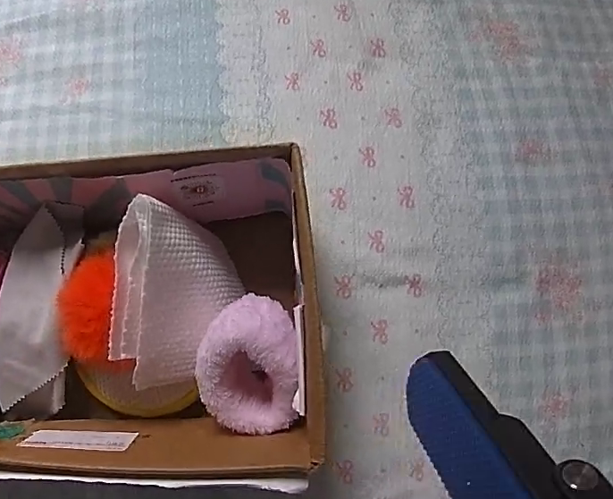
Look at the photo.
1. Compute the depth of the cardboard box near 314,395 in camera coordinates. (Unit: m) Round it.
0.25 m.
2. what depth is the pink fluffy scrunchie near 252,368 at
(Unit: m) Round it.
0.29 m.
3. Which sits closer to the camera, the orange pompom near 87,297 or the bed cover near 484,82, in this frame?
The orange pompom.
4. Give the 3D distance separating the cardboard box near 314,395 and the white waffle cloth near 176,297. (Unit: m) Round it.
0.09 m.
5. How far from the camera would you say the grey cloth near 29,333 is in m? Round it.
0.31 m.
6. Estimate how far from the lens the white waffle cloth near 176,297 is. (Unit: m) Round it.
0.28 m.
